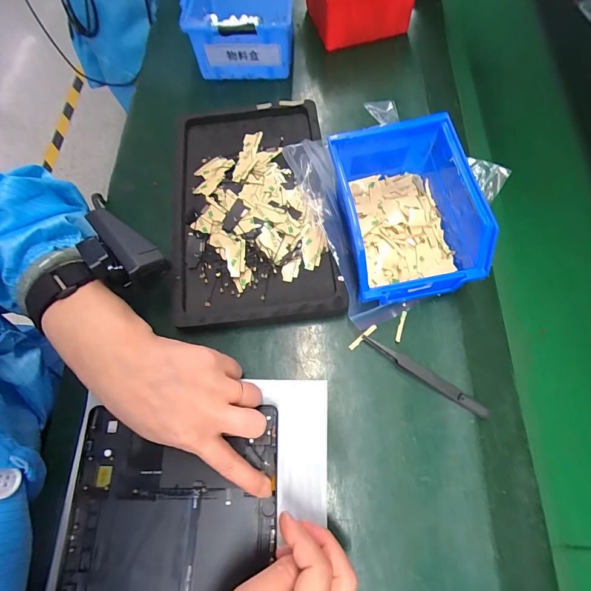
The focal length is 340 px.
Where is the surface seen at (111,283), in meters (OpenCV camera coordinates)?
(-0.143, -0.009, 0.263)

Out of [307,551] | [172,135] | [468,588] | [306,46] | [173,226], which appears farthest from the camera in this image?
[306,46]

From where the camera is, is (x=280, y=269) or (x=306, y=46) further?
(x=306, y=46)

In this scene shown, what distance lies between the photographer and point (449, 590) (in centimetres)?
24.1

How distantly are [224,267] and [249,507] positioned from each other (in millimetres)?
200

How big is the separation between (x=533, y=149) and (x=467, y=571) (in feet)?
2.821

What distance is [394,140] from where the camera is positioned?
306mm

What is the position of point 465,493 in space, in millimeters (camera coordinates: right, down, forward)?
(130, 151, 260)

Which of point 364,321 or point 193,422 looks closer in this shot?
point 193,422

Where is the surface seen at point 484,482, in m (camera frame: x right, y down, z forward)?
(0.145, 0.143, 0.261)

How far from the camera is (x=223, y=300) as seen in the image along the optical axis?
311 mm

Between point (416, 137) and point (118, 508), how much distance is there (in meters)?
0.396

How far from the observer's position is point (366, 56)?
497 millimetres

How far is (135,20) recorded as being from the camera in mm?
720

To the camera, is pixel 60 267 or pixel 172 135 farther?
pixel 172 135

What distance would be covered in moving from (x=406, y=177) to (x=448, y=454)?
25.7 centimetres

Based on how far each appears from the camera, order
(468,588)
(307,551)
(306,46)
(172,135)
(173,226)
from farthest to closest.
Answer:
(306,46) > (172,135) > (173,226) > (468,588) > (307,551)

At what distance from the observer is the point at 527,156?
765 millimetres

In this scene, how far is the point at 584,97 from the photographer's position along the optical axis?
0.701 meters

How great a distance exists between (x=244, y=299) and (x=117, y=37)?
2.712 feet

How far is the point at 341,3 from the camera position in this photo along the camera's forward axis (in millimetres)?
420

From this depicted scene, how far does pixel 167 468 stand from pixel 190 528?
4.6 cm

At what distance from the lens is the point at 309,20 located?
595mm
